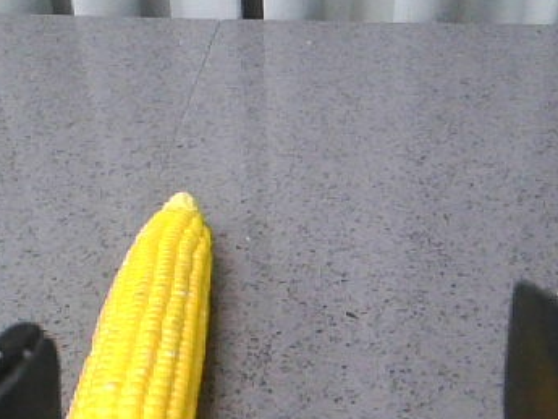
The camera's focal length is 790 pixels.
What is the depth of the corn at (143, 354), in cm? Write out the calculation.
True span ≈ 4.5 cm
Edge pixels: (92, 346), (201, 365)
Apparent span = √((201 - 92)² + (365 - 346)²) = 111 px
Depth = focal length · true span / apparent span = 790 · 4.5 / 111 = 32.0 cm
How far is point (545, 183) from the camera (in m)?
0.49
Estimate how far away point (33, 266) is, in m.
0.43
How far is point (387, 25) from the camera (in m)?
0.69
